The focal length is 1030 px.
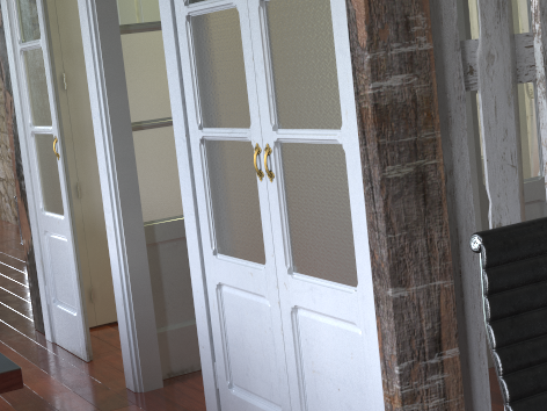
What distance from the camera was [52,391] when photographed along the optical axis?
4.66 metres

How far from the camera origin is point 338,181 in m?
2.94

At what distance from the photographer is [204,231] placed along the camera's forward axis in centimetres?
370

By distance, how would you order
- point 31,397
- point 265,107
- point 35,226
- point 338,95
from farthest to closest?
point 35,226 > point 31,397 > point 265,107 > point 338,95

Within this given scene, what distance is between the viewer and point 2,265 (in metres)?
7.99

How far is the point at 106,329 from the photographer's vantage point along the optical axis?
5698 mm

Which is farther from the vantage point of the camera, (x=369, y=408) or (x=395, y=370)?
(x=369, y=408)

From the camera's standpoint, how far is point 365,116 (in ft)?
7.51

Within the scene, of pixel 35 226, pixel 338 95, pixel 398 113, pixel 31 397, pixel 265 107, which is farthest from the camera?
pixel 35 226

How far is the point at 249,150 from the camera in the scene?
132 inches

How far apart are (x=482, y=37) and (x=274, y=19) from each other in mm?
813

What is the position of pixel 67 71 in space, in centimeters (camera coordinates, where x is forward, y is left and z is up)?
(553, 113, 73)

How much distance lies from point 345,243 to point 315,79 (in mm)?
474

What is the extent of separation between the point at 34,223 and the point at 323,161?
9.33 feet

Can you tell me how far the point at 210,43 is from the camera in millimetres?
3456

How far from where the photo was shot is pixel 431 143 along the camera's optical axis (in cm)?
235

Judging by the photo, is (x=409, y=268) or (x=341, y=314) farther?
(x=341, y=314)

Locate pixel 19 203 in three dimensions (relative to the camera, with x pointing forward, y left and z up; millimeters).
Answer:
(5716, 1441, 9)

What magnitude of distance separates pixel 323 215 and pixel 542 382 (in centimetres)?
108

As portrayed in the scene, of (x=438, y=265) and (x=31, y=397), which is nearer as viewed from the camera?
(x=438, y=265)

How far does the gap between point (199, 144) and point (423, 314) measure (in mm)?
1455

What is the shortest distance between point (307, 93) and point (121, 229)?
1.67 metres

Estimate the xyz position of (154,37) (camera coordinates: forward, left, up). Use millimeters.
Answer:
(4556, 532, 751)
